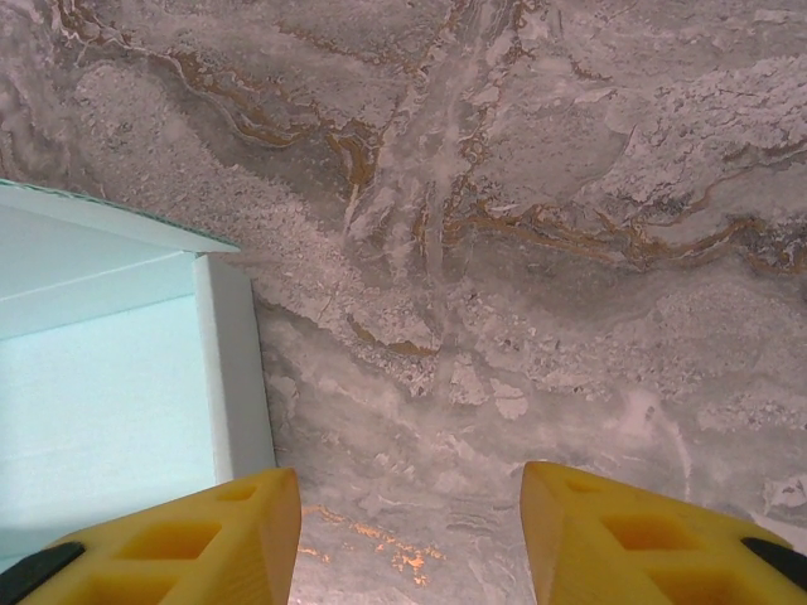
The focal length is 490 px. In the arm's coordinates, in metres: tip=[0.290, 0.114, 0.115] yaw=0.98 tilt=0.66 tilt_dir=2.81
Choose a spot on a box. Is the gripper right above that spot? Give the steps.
Box: at (133, 396)
Spot straight below the gripper: (461, 443)
Offset right in the image ~ -0.143 m
Offset up in the image ~ 0.020 m
Image right, in the arm's axes = (cos(yaw), sin(yaw)) = (cos(0.98), sin(0.98)) = (0.557, 0.830)
Image up, in the arm's axes = (-sin(yaw), cos(yaw)) = (-0.830, 0.557)
Move = offset right * image right + offset up * image up = -0.143 * (0.557, 0.830) + 0.020 * (-0.830, 0.557) = (-0.096, -0.108) m
New position = tip + move = (0.290, 0.114) + (-0.096, -0.108) = (0.194, 0.006) m
Distance to move = sqrt((-0.096)**2 + (-0.108)**2) = 0.144 m
Lined up (within 0.02 m)? 0.144 >= 0.02, so no
